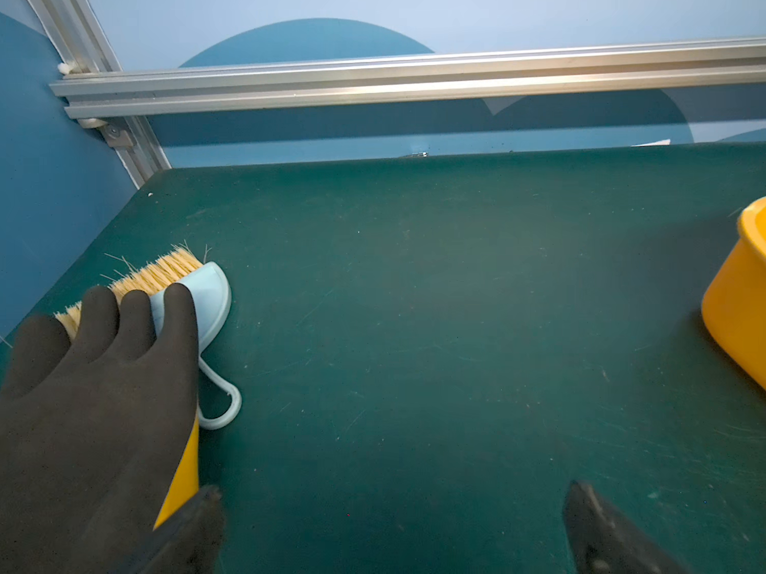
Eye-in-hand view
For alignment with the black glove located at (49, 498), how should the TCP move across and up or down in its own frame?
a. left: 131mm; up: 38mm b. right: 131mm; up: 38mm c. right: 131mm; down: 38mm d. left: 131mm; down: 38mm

d. left: 131mm; down: 38mm

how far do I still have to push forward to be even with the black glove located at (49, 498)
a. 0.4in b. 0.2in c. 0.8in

c. 0.8in

